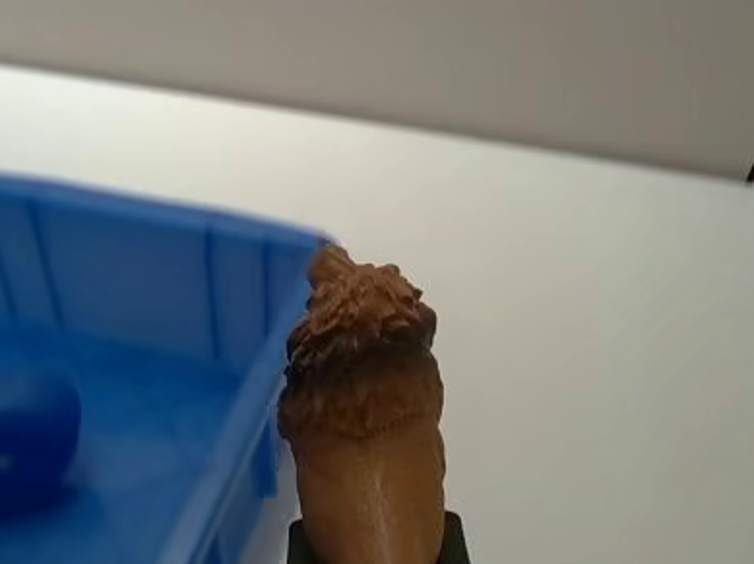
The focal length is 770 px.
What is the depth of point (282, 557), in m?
0.264
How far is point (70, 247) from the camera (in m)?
0.306
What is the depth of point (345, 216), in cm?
43.2
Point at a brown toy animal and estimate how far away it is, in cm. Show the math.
Location: (363, 396)
Edge pixels: (296, 472), (442, 468)
Size in pixels = sqrt((442 - 296)^2 + (472 - 468)^2) = 146 px
Actual size: about 3.0 cm
Depth = focal length * actual size / size in pixels = 770 * 3.0 / 146 = 15.8 cm
